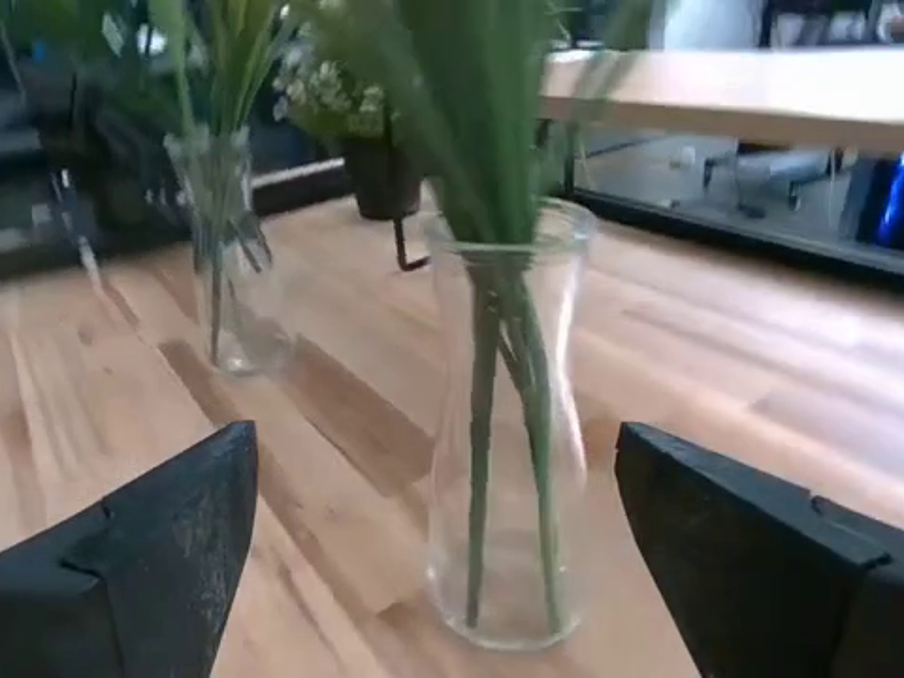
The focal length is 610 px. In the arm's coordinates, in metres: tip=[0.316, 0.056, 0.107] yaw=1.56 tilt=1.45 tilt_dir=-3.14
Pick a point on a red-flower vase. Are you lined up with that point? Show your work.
Red-flower vase: at (507, 424)
Where the gripper would land, going straight down: below the picture
Offset right in the picture ≈ 0.018 m
Offset up in the picture ≈ 0.063 m
Picture right, in the arm's axes = (cos(yaw), sin(yaw)) = (cos(1.56), sin(1.56)) = (0.011, 1.000)
Picture up, in the arm's axes = (-sin(yaw), cos(yaw)) = (-1.000, 0.011)
Move = offset right × picture right + offset up × picture up = 0.018 × (0.011, 1.000) + 0.063 × (-1.000, 0.011) = (-0.063, 0.019) m
Goal = tip + move = (0.316, 0.056) + (-0.063, 0.019) = (0.253, 0.075) m
Distance to move = √((-0.063)² + 0.019²) = 0.066 m
Lined up (within 0.02 m)? 0.066 ≥ 0.02, so no
